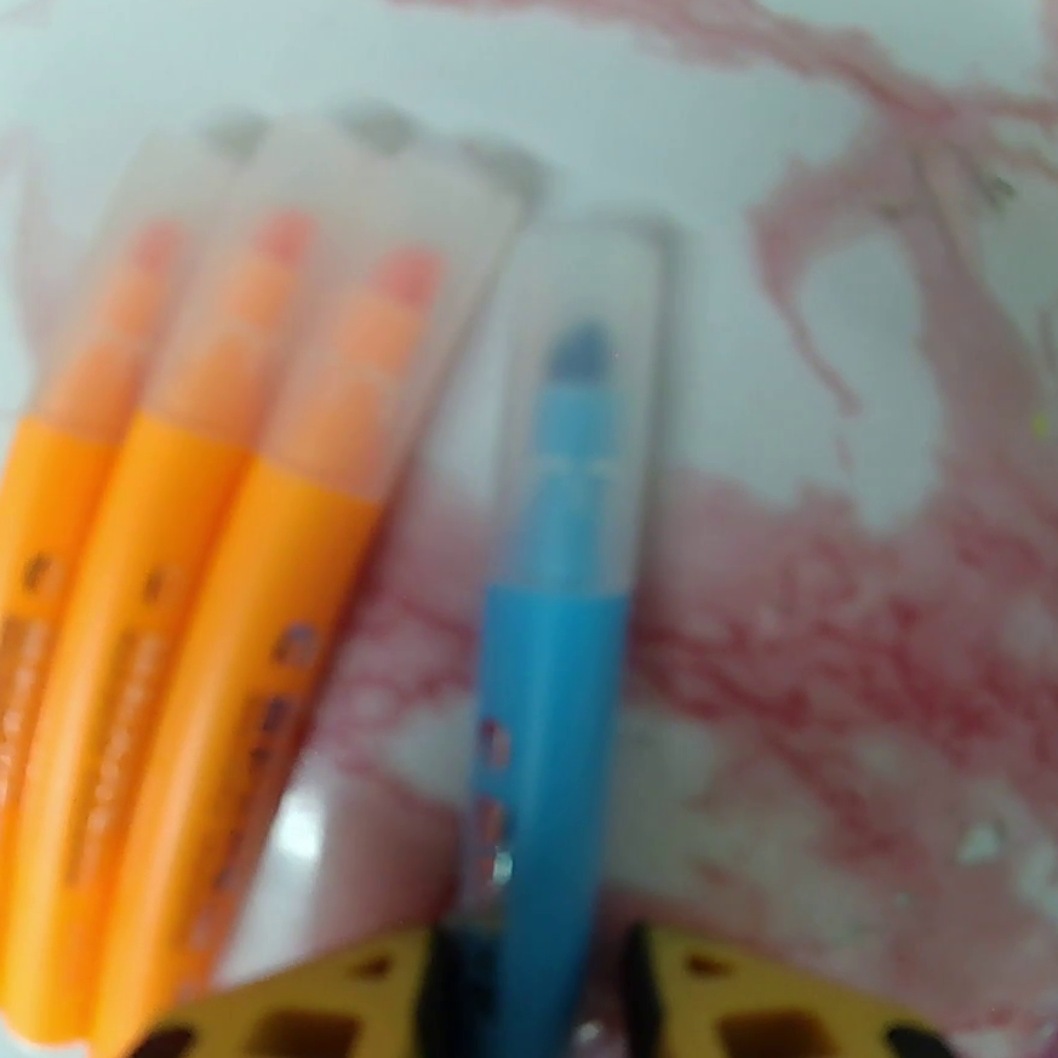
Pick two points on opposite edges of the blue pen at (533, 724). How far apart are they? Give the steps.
Real size: about 1.3 cm
Edge pixels: (479, 719), (612, 733)
Apparent size = sqrt((612 - 479)^2 + (733 - 719)^2) = 134 px
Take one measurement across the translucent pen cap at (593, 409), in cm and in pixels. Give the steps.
Real size: about 1.5 cm
Edge pixels: (508, 404), (651, 413)
Apparent size = sqrt((651 - 508)^2 + (413 - 404)^2) = 143 px
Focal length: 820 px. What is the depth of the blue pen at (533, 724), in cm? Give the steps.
Depth = focal length * real size / apparent size = 820 * 1.3 / 134 = 8.0 cm
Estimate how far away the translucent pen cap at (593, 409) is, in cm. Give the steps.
Depth = focal length * real size / apparent size = 820 * 1.5 / 143 = 8.6 cm
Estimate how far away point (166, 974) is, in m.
0.082
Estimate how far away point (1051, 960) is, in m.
0.093
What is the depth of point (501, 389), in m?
0.088
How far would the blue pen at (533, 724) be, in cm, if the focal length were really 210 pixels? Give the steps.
Depth = focal length * real size / apparent size = 210 * 1.3 / 134 = 2.0 cm
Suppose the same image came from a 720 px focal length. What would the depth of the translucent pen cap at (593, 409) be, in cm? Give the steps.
Depth = focal length * real size / apparent size = 720 * 1.5 / 143 = 7.6 cm
